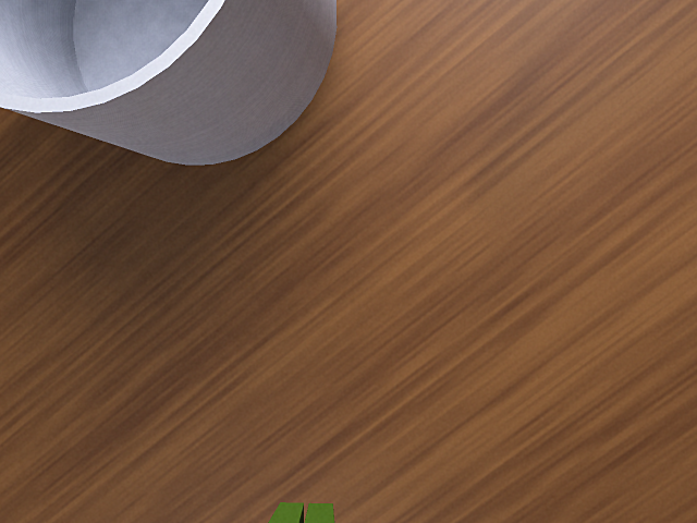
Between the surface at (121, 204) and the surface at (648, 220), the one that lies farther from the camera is the surface at (121, 204).
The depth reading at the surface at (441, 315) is 202 mm.
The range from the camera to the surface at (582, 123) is 195 mm.
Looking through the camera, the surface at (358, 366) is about 207 mm away.
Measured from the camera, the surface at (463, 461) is 201 mm away.
